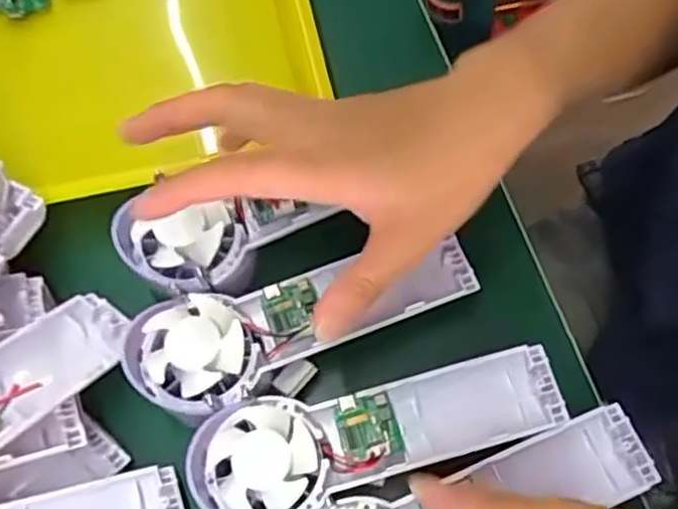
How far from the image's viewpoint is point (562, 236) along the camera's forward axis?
502 millimetres

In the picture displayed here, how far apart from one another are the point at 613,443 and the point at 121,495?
0.237 m

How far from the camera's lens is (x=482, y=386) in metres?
0.367

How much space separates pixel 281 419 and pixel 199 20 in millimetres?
282

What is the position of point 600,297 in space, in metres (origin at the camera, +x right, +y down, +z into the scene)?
(0.169, 0.028, 0.460)

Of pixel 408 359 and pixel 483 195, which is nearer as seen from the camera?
pixel 483 195

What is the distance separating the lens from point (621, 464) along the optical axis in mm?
327

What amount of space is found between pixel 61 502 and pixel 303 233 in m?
0.176

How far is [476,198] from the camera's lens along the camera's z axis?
329 millimetres

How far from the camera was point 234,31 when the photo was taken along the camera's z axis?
1.607ft

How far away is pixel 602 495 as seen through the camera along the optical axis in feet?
1.060

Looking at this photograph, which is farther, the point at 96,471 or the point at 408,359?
the point at 408,359

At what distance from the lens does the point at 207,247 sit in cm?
37.0

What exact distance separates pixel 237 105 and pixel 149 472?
18.2 centimetres

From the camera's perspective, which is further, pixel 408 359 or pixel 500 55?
pixel 408 359

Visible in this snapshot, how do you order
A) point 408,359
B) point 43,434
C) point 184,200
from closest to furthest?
point 184,200 < point 43,434 < point 408,359

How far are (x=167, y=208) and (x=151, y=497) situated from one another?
14.5 cm

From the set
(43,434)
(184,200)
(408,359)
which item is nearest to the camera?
(184,200)

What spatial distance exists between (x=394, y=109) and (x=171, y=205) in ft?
0.355

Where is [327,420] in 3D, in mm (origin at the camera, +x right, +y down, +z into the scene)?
(-6, 81, 351)

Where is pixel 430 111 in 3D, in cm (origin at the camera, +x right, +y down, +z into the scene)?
(4.2, -6.5, 33.1)

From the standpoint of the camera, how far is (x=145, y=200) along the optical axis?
31.0cm

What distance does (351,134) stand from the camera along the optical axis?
32.4 cm
